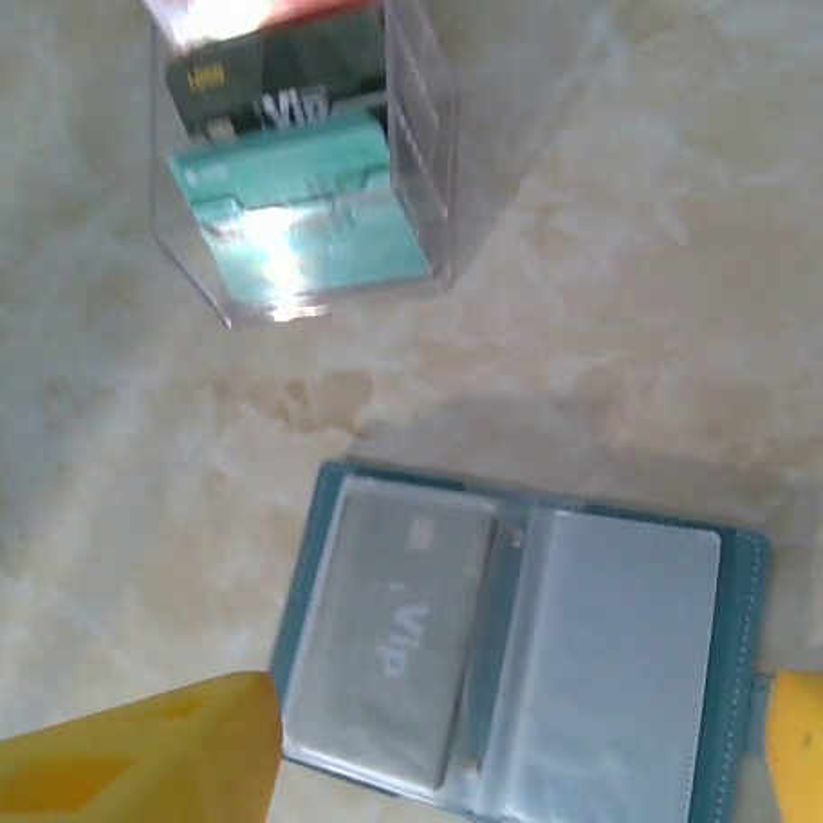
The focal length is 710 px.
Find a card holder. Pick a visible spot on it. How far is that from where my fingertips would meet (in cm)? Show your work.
Where the fingertips would meet: at (524, 708), depth ~ 9.3 cm
Card holder: at (526, 663), depth ~ 22.0 cm
Forward = object depth - fingertip depth = 22.0 - 9.3 = 12.7 cm
Right of the fingertips ~ 0.1 cm
Down from the fingertips ~ 3.4 cm
Total distance = sqrt(forward**2 + right**2 + down**2) = sqrt(12.7**2 + 0.1**2 + 3.4**2) = 13.1 cm
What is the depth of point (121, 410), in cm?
30.8
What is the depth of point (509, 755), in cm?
21.5
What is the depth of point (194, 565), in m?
0.28
